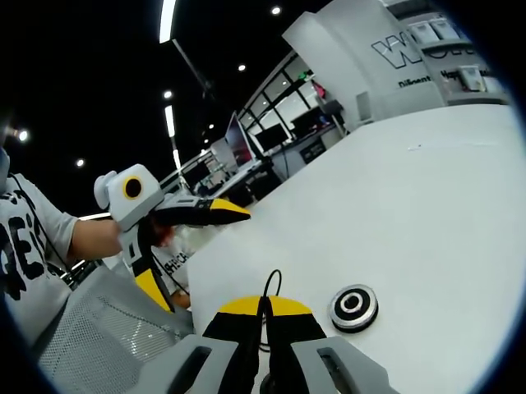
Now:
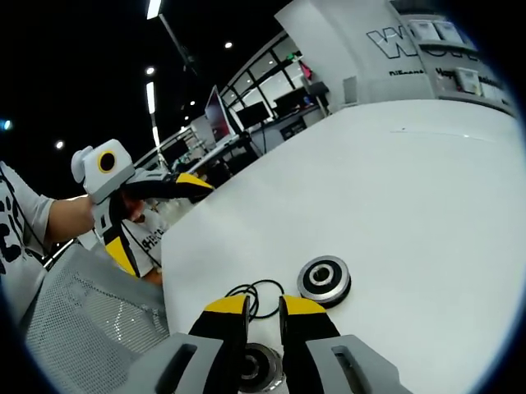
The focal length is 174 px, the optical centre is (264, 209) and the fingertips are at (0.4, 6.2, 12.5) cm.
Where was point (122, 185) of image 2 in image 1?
[150, 211]
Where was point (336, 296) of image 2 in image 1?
[365, 321]
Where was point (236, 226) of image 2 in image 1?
[265, 254]
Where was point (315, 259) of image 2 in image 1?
[345, 288]
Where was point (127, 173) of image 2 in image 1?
[156, 199]
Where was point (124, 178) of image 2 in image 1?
[152, 204]
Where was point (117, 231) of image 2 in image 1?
[147, 263]
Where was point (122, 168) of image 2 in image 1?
[150, 194]
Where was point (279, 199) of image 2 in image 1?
[306, 226]
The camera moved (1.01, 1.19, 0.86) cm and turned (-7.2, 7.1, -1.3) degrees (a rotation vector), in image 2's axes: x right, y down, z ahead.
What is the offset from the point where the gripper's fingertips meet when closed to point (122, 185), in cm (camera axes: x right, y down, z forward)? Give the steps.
Match in image 1: (150, 211)
Lens distortion: too large to triangulate
Depth ~ 18.1 cm
Right of the camera ~ -19.9 cm
Down from the camera ~ -3.4 cm
From the fingertips = (right, down, depth) - fingertips = (-19.9, -3.4, 18.1) - (0.4, 6.2, 12.5) = (-20.3, -9.6, 5.6) cm
Between the fingers? no
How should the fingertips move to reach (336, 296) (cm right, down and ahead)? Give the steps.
Match in image 1: (365, 321)
Lens distortion: too large to triangulate
Depth ~ 10.4 cm
Right of the camera ~ 5.1 cm
Down from the camera ~ 6.1 cm
From the fingertips = (right, down, depth) - fingertips = (5.1, 6.1, 10.4) - (0.4, 6.2, 12.5) = (4.7, -0.1, -2.1) cm
Between the fingers? maybe
